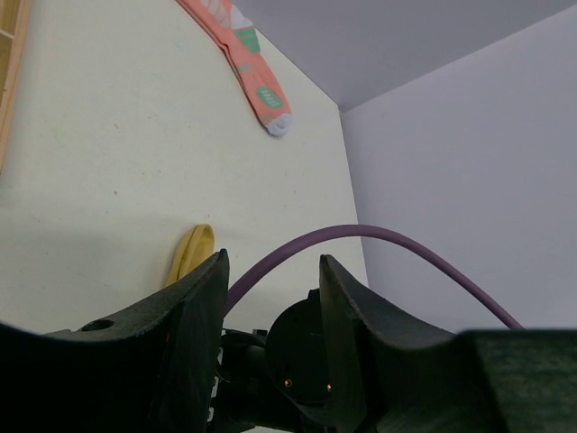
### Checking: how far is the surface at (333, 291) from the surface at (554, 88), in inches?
32.6

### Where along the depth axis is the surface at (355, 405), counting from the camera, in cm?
7.2

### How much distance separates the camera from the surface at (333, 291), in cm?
10.7

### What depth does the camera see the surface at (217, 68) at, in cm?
54.3

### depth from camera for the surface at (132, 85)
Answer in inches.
15.7

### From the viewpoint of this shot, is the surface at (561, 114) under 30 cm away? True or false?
False.

